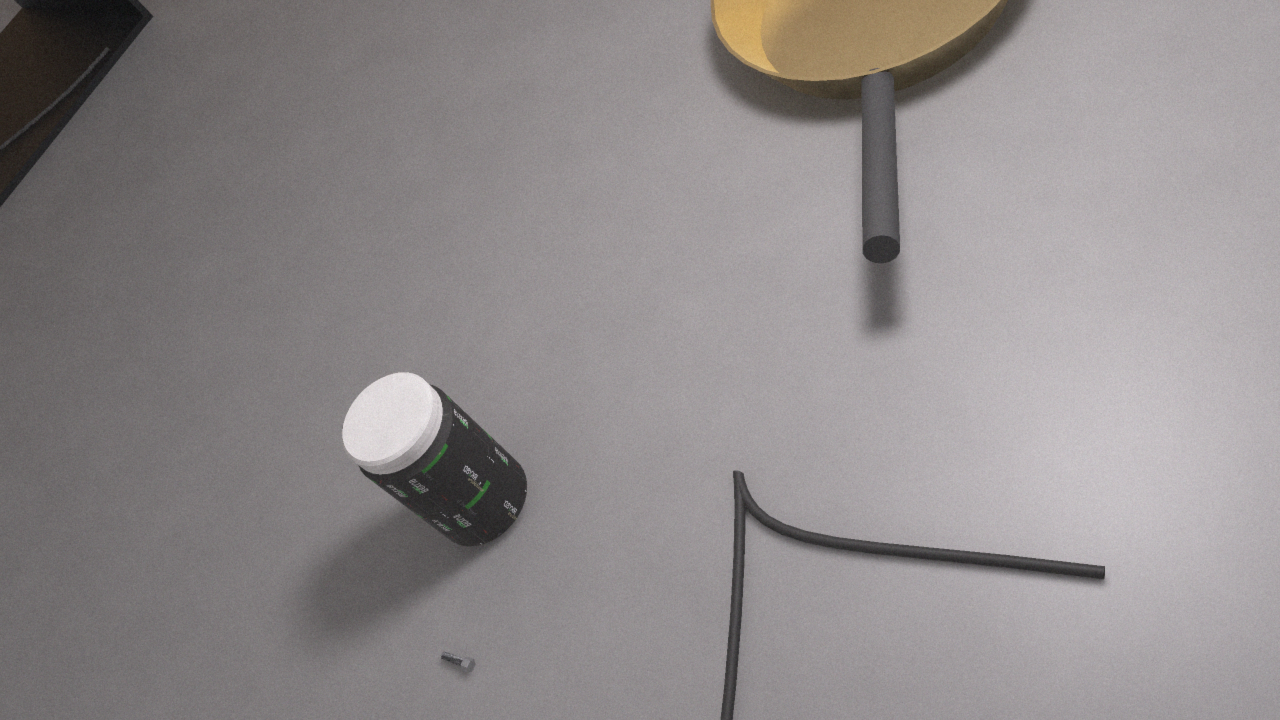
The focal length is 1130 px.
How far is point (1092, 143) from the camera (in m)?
0.71
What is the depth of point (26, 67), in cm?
137.5
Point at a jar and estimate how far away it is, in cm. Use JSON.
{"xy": [434, 459], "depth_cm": 65.7}
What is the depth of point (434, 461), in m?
0.66
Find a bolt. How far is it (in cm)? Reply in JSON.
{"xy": [457, 660], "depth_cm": 69.3}
